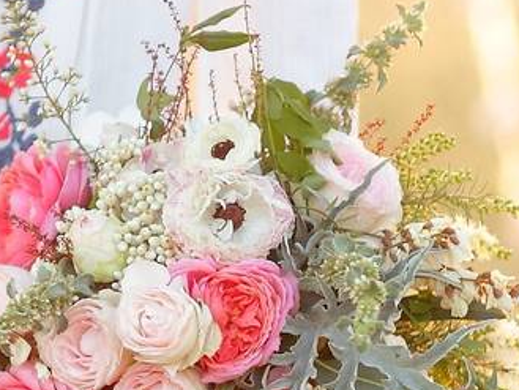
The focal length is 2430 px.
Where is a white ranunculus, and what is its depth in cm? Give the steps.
Location: (227, 213)
Opposite edges: (163, 207), (292, 220)
Span in pixels = √((292 − 163)² + (220 − 207)²) = 130 px
Actual span ≈ 7.4 cm
Distance = focal length × actual span / span in pixels = 2430 × 7.4 / 130 = 138.3 cm
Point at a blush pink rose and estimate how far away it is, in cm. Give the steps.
Location: (240, 311)
Opposite edges: (234, 262), (246, 370)
Span in pixels = √((246 − 234)² + (370 − 262)²) = 109 px
Actual span ≈ 6.0 cm
Distance = focal length × actual span / span in pixels = 2430 × 6.0 / 109 = 133.8 cm
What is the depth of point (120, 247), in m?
1.38
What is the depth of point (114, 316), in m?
1.37
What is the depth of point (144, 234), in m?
1.38
